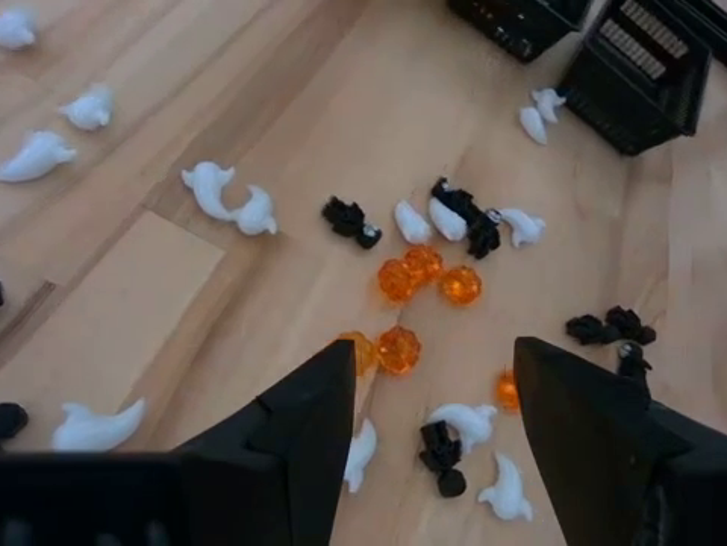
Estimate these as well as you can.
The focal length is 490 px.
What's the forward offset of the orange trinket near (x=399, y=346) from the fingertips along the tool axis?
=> 0.126 m or so.
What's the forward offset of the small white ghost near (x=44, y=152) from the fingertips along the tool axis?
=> 0.124 m or so.
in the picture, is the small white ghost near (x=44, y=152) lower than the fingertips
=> No.
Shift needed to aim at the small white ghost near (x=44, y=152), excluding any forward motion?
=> The move is 0.168 m left and 0.034 m up.
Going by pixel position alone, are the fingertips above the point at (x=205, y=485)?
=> Yes.
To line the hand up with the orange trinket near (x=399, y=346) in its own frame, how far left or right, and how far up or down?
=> In the end effector's frame, pointing the fingers straight at the orange trinket near (x=399, y=346) calls for a shift of 0.011 m left and 0.062 m down.
